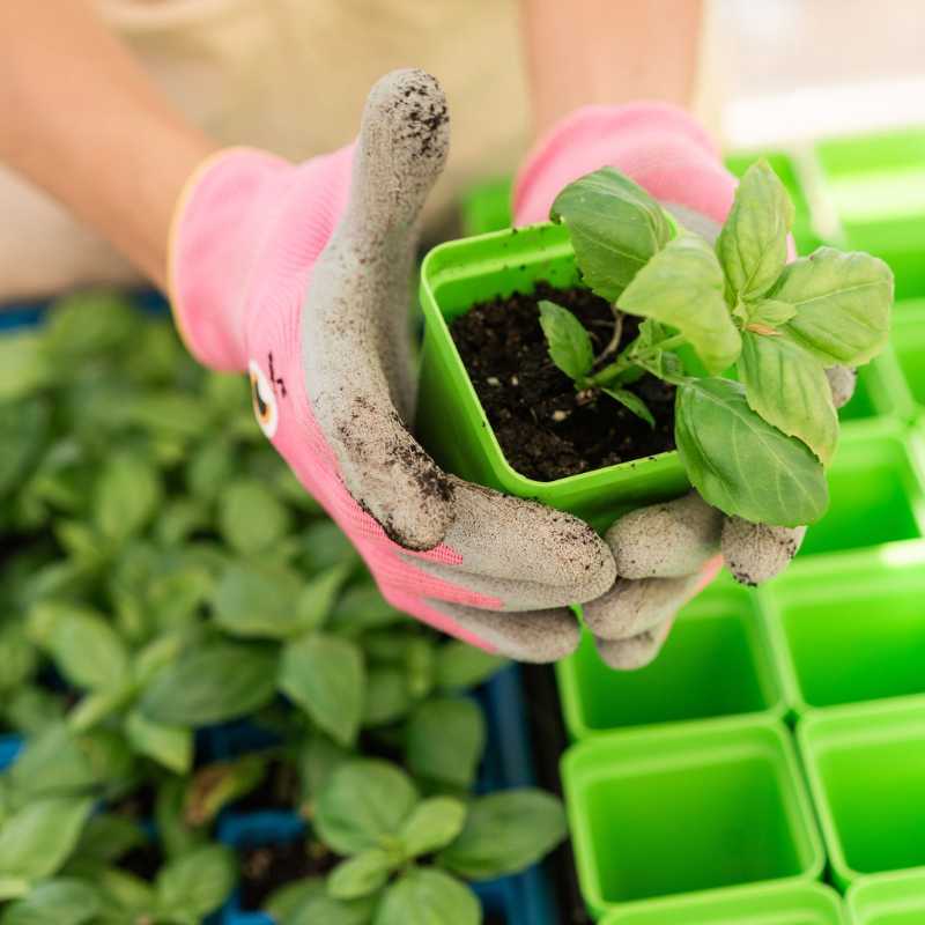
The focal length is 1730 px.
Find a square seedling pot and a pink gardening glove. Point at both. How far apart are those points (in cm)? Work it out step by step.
Square seedling pot: at (464, 407), depth ~ 51.8 cm
Pink gardening glove: at (355, 371), depth ~ 52.0 cm
Gap across the image ~ 3.4 cm
Depth gap = 52.0 - 51.8 = 0.2 cm
Total distance = sqrt(gap across the image**2 + depth gap**2) = sqrt(3.4**2 + 0.2**2) = 3.4 cm
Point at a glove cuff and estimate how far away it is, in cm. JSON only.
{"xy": [634, 154], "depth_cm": 59.7}
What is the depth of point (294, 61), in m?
0.795
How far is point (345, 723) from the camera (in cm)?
64.7
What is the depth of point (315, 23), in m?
0.778
